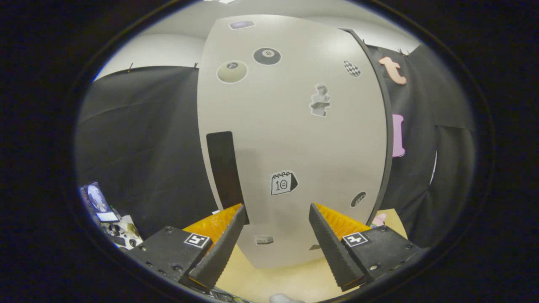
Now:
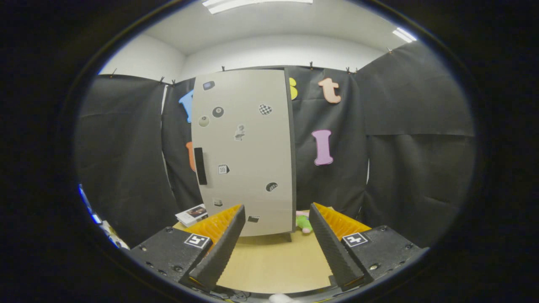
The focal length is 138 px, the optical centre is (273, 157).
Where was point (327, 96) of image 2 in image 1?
[393, 76]
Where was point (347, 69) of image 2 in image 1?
[399, 50]
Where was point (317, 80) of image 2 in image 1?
[376, 57]
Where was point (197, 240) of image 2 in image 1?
on the gripper
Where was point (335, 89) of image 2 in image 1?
[397, 69]
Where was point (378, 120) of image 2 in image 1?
[440, 109]
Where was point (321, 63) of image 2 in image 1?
[373, 42]
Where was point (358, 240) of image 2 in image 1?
on the gripper
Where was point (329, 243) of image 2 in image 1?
on the gripper
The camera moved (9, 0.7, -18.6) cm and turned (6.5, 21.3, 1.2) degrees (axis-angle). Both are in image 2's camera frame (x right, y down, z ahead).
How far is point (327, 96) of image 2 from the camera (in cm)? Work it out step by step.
Same point in image 1: (393, 76)
Lens distortion: too large to triangulate
Depth by eye ≈ 91.0 cm
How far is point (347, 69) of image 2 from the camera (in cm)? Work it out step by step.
Same point in image 1: (399, 50)
Lens distortion: too large to triangulate
Depth by eye ≈ 87.6 cm
